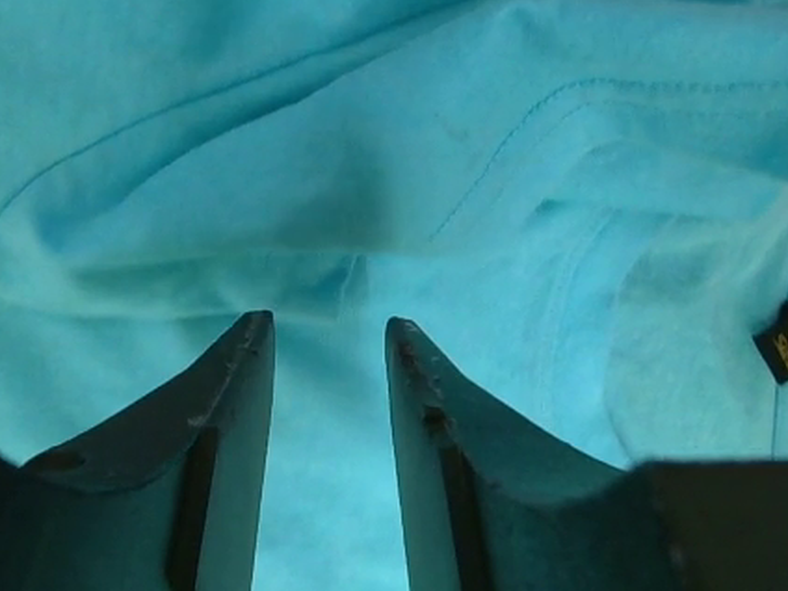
Q1. To push the turquoise cloth @ (x=106, y=80) aside, should the gripper travel along the right or left part of the frame?
A1. left

Q2. If the small black size tag @ (x=785, y=341) were moved across to the opposite side of the gripper, which way would it go in the image, right or left?
A2. left

